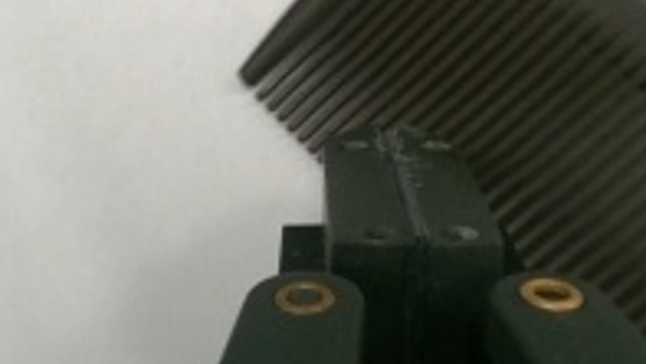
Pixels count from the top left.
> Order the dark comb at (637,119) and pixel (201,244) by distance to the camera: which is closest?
the dark comb at (637,119)
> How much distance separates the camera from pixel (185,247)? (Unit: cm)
~11.6 cm
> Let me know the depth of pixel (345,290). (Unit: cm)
~7.3 cm
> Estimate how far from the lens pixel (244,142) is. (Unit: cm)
~12.0 cm
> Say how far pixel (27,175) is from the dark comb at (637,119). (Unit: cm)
~10.0 cm
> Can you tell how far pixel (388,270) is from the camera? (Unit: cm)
~7.8 cm
